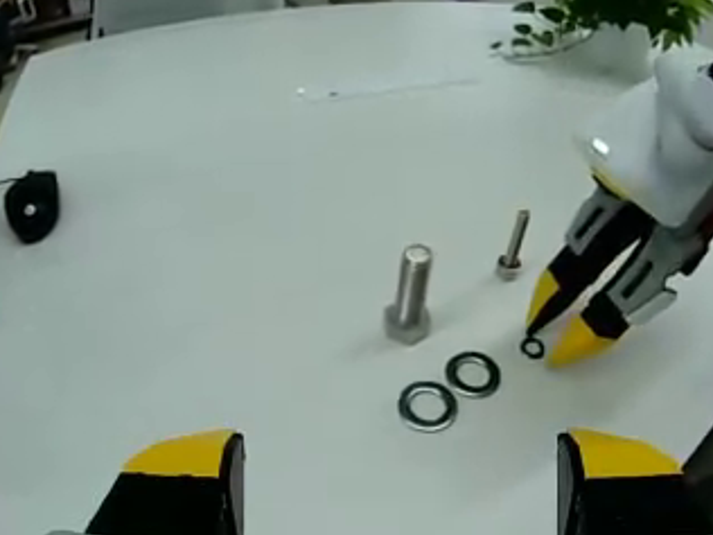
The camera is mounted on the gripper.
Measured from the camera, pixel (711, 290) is 36 cm away.
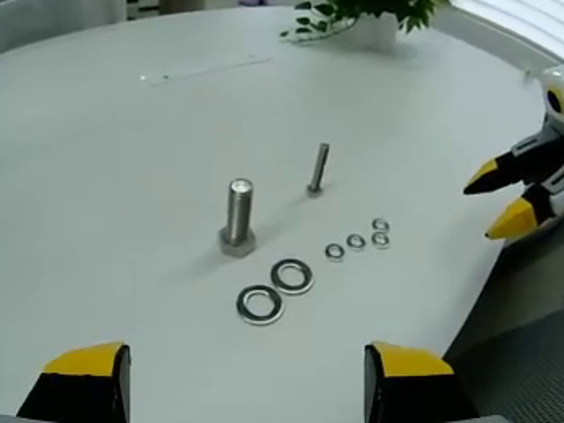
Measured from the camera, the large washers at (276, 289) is 27 cm away.
